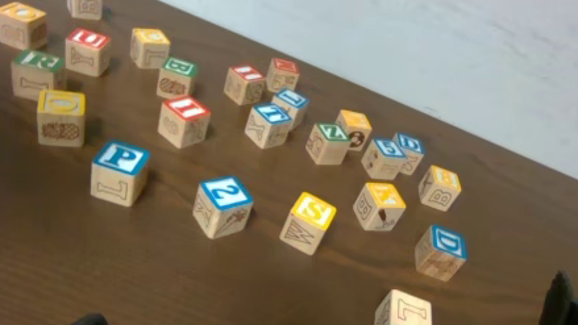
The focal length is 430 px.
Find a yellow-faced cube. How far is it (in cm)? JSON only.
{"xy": [312, 213], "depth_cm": 31.9}
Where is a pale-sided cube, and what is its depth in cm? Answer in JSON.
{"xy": [224, 200], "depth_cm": 29.7}
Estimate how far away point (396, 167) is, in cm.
43.8
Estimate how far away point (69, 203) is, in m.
0.287
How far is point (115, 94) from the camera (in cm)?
39.5
